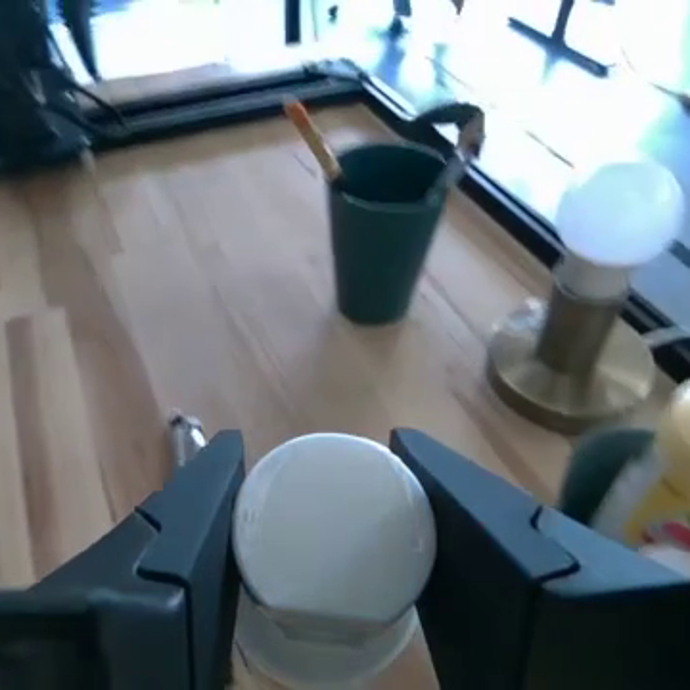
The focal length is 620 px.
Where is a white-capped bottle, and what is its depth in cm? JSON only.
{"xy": [334, 516], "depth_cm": 8.1}
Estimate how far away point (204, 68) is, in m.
0.740
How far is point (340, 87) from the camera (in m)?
0.694
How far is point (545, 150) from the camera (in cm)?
226.2
